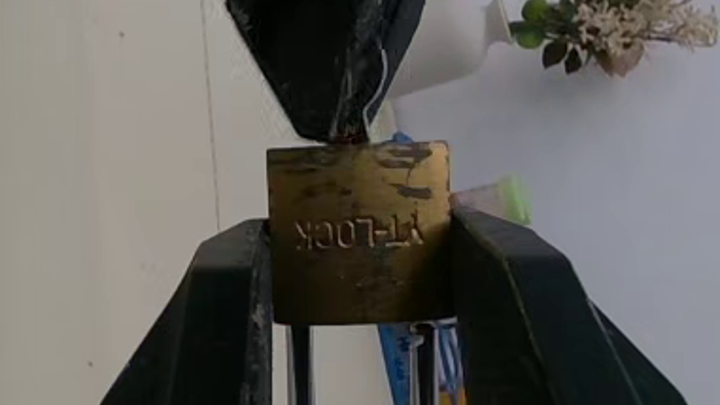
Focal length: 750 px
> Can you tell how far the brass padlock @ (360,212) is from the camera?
9.8 centimeters.
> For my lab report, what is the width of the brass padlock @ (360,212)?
2.4 centimeters.
